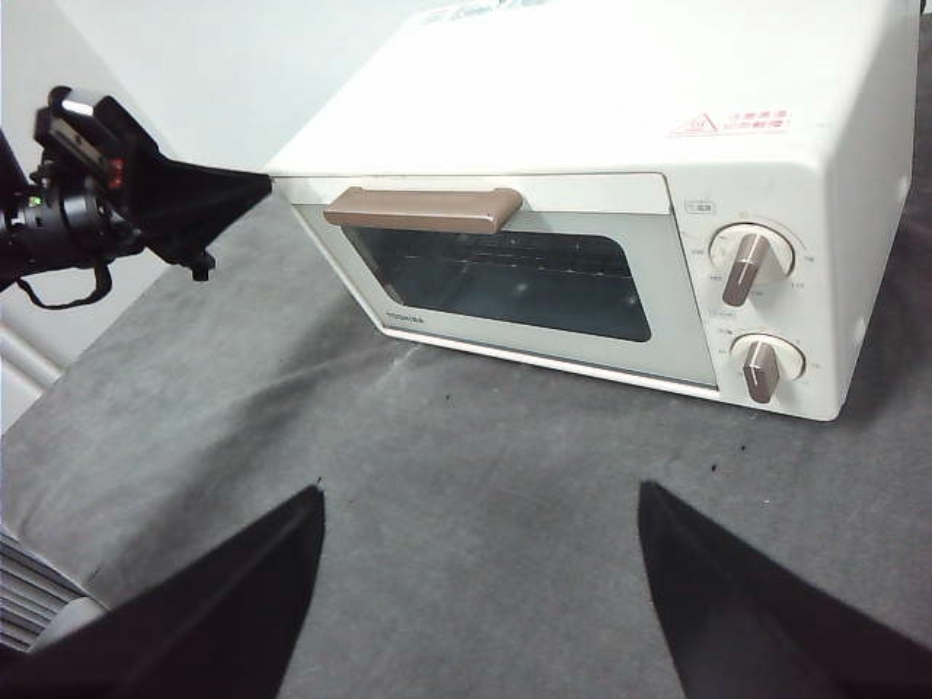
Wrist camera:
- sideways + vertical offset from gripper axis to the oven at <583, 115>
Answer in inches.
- 2.1 in to the right, 2.4 in up.
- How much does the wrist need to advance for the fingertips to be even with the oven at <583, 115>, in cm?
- Approximately 25.0 cm.
